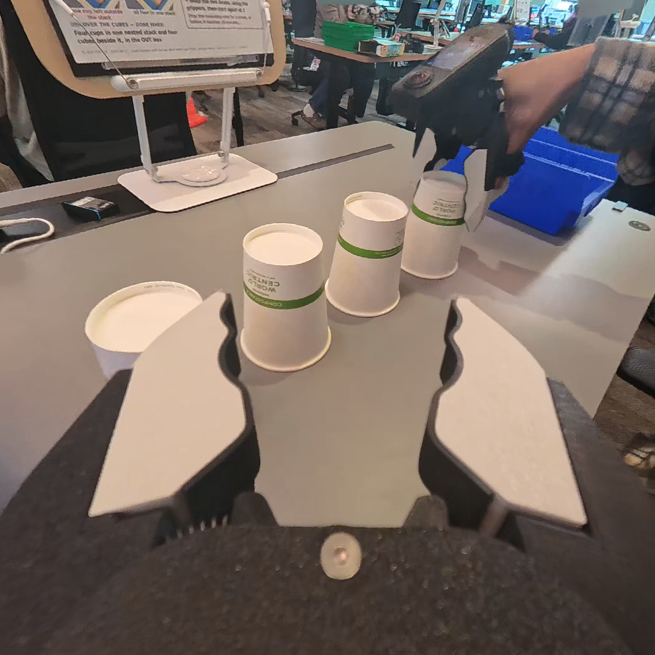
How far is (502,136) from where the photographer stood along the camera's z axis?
0.315 metres

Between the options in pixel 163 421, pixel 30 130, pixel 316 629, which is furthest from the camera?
pixel 30 130

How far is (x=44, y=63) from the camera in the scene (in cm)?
37.8

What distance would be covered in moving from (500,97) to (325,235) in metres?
0.266

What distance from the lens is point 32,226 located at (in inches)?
18.46

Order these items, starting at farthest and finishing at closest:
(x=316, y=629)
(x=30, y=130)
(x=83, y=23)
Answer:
(x=30, y=130) → (x=83, y=23) → (x=316, y=629)

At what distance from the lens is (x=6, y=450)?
260mm

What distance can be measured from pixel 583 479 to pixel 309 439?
0.757 ft

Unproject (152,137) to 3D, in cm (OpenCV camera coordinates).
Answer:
(-61.4, -67.2, 122.3)

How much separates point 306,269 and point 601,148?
1.122 ft

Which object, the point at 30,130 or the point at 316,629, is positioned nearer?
the point at 316,629

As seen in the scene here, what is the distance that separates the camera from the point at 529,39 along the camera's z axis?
11.002 ft

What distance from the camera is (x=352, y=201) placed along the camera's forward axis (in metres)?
0.345

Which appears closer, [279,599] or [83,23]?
[279,599]

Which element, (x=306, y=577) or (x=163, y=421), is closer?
(x=306, y=577)

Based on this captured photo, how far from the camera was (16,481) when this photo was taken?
24.6cm

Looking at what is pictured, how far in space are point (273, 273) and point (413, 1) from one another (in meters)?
5.912

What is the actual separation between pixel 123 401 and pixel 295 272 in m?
0.190

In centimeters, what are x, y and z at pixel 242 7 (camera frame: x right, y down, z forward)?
(-11.9, -45.0, 47.7)

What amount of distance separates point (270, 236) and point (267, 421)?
15.2cm

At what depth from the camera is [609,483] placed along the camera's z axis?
0.203ft

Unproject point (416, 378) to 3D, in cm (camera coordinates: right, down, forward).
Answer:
(8.5, 4.8, 32.3)

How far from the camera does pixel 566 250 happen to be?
1.670 ft
